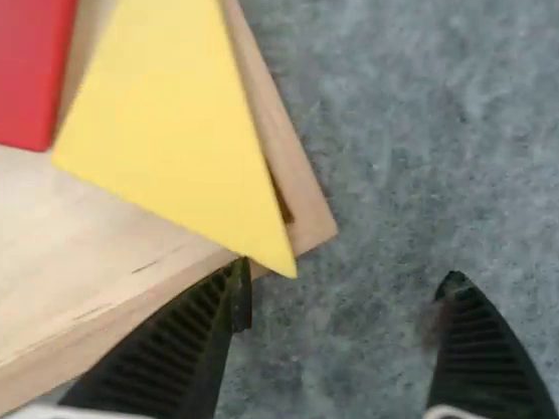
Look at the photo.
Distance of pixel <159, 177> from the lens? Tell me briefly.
The camera sees pixel <159, 177> at a depth of 11.7 cm.
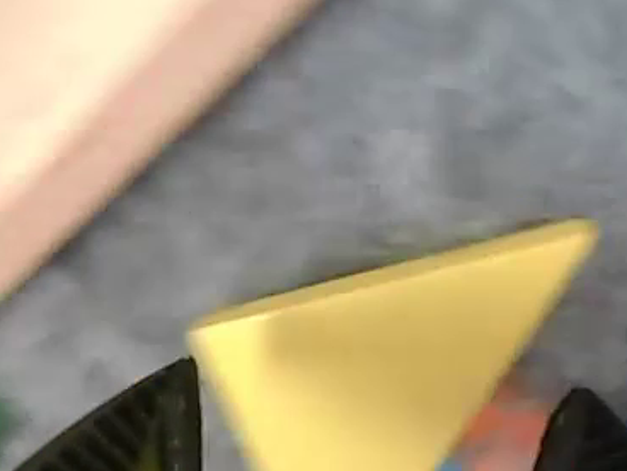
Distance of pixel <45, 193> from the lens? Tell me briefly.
The camera sees pixel <45, 193> at a depth of 12.2 cm.
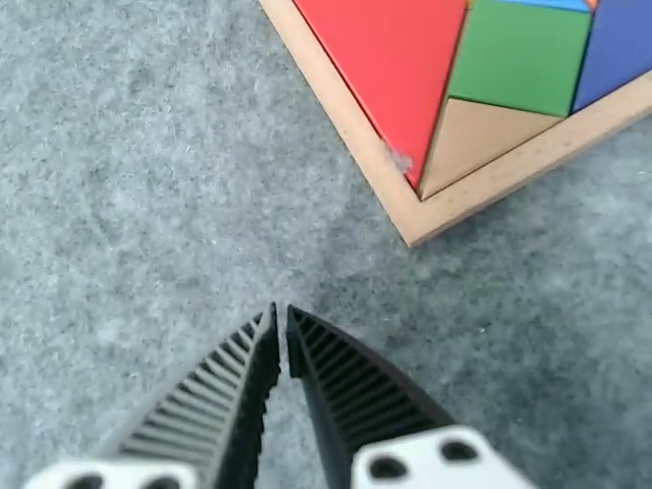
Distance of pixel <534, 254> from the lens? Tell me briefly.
The camera sees pixel <534, 254> at a depth of 14.0 cm.
